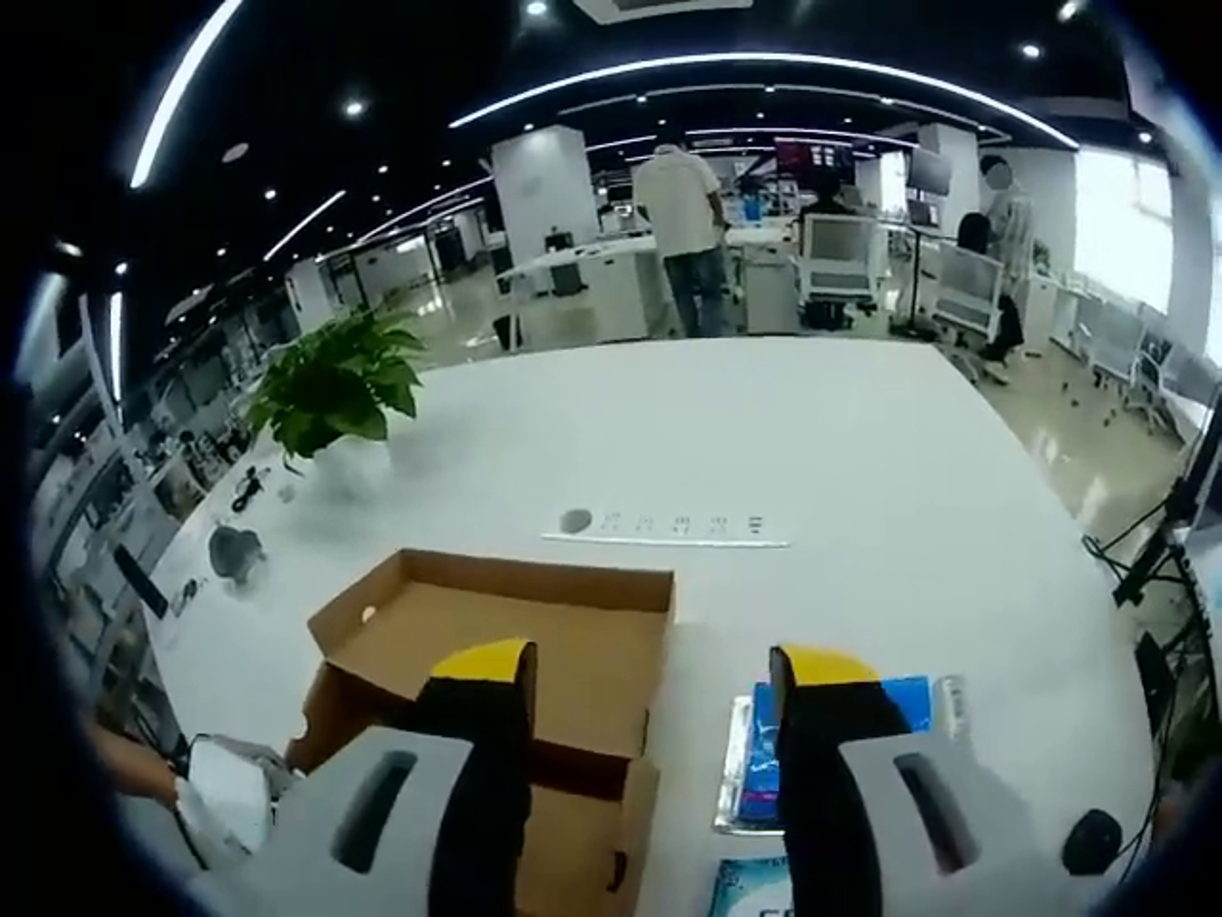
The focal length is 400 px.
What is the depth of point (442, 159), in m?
3.78
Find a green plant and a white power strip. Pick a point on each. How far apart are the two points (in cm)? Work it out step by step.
Green plant: at (329, 390), depth ≈ 47.6 cm
White power strip: at (613, 526), depth ≈ 46.9 cm
Difference across the image ≈ 49.1 cm
Depth difference = 47.6 − 46.9 = 0.7 cm
Distance = √(difference across the image² + depth difference²) = √(49.1² + 0.7²) = 49.1 cm
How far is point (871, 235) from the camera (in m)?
1.80
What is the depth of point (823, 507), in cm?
43.8
